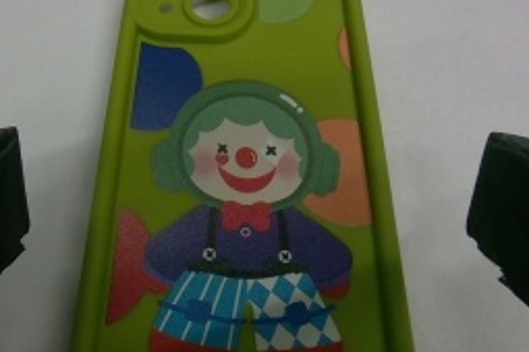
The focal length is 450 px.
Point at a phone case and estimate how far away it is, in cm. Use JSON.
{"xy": [243, 280], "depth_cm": 10.6}
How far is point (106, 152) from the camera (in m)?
0.119
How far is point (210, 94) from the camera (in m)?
0.129
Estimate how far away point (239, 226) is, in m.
0.112
